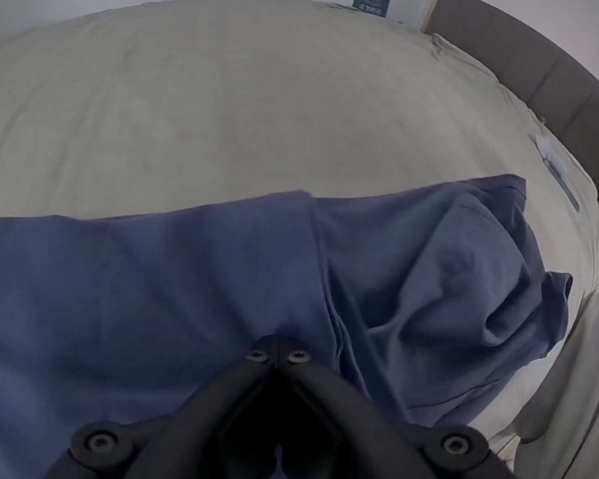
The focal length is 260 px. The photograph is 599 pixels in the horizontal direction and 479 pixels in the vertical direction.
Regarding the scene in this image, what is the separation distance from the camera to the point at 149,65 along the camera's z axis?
0.227 m

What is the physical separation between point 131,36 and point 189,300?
463mm

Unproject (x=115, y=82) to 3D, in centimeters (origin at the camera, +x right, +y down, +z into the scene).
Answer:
(-20.2, -17.3, 20.0)

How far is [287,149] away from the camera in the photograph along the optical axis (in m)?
0.198

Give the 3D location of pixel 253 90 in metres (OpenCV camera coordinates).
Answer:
(-0.046, -0.154, 0.234)

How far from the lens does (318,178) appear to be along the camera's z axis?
7.54 inches

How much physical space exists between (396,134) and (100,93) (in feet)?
1.075

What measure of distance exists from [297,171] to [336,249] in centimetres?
7.3

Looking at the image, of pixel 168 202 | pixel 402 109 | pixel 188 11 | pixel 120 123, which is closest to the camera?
pixel 168 202

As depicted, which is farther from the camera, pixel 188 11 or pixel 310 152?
pixel 188 11

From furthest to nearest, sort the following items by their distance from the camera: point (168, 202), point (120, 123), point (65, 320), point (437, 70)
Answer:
point (437, 70) → point (120, 123) → point (168, 202) → point (65, 320)

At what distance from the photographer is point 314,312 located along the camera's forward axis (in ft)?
0.405

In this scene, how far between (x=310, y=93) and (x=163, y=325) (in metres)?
0.264

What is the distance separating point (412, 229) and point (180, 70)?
0.945ft

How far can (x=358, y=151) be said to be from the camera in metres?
0.222

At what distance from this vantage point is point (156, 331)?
109 mm

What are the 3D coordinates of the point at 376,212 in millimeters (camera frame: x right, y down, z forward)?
(51, -17, 166)

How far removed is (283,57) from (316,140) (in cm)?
18.5

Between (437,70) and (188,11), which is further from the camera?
(437,70)

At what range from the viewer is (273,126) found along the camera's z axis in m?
0.210

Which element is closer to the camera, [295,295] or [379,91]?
[295,295]

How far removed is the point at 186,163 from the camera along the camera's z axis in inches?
6.58

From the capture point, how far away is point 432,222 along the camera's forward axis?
0.534ft
